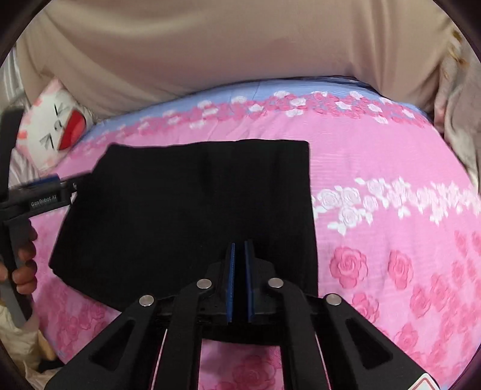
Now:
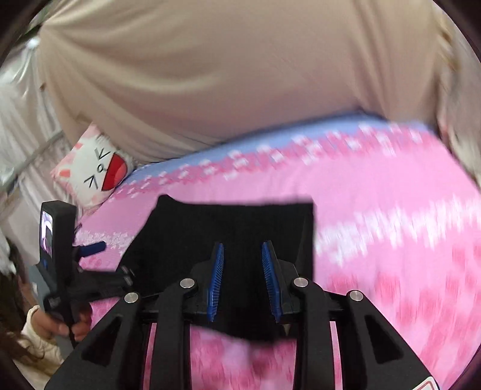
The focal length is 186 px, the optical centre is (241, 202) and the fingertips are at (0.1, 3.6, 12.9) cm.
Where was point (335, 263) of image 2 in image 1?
[336, 231]
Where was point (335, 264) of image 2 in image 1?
[336, 231]
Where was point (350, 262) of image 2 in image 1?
[354, 231]
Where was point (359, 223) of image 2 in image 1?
[361, 189]
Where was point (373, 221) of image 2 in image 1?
[377, 189]
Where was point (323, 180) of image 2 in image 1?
[309, 136]
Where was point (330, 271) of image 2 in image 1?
[331, 240]
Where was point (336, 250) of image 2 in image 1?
[336, 215]
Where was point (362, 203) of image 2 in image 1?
[357, 168]
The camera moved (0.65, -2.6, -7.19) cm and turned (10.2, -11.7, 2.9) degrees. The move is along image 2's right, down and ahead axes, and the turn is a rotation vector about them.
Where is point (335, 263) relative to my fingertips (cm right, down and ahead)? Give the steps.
Same point in image 1: (336, 231)
Lens distortion: large, but it mostly cancels out here
With the camera's turn undone = (336, 231) rotated by (-10.2, 11.7, -2.9) degrees = (399, 266)
Parallax in x = 399 − 335 = 64 px
Pixels from centre = 399 − 241 = 158 px
Depth = (focal length × move right − pixels from centre × move ahead) ÷ parallax = (186 × 0.65 − 158 × (-7.19)) ÷ 64 = (120.9 − (-1136.02)) ÷ 64 = 1256.92 ÷ 64 = 19.6 cm
Right of the camera ≈ 11.4 cm
Down from the camera ≈ 7.5 cm
Offset = (right, down, depth) − fingertips = (11.4, 7.5, 19.6) − (0.1, 3.6, 12.9) = (11.3, 3.9, 6.7) cm
Would the fingertips close on that exact spot? no
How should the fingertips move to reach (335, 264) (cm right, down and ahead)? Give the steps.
Same point in image 1: (336, 231)
Lens distortion: large, but it mostly cancels out here
With the camera's turn undone = (336, 231) rotated by (-10.2, 11.7, -2.9) degrees = (399, 266)
Parallax in x = 399 − 335 = 64 px
Pixels from centre = 399 − 241 = 158 px
Depth = (focal length × move right − pixels from centre × move ahead) ÷ parallax = (186 × 0.65 − 158 × (-7.19)) ÷ 64 = (120.9 − (-1136.02)) ÷ 64 = 1256.92 ÷ 64 = 19.6 cm
Right of the camera ≈ 11.4 cm
Down from the camera ≈ 7.6 cm
Offset = (right, down, depth) − fingertips = (11.4, 7.6, 19.6) − (0.1, 3.6, 12.9) = (11.3, 4.0, 6.7) cm
Would the fingertips close on that exact spot? no
